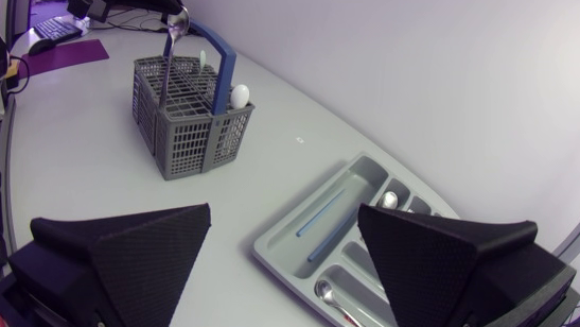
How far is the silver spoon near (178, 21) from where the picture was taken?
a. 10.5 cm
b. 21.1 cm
b
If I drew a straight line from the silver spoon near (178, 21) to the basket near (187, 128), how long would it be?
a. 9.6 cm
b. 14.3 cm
b
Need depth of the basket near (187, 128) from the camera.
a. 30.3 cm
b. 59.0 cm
a
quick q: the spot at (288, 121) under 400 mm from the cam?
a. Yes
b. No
b
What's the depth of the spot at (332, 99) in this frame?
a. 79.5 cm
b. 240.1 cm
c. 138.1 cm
a
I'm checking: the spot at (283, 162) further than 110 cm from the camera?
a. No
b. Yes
a
